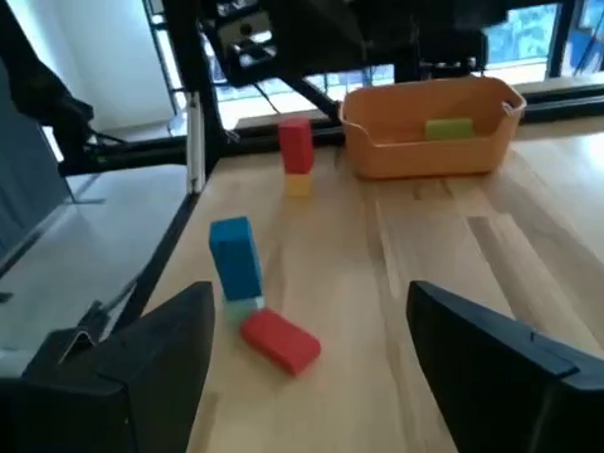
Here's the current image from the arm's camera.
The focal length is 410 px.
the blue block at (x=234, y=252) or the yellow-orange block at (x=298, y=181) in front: the blue block
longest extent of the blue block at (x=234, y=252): 6.4 centimetres
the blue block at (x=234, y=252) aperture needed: 3.1 centimetres
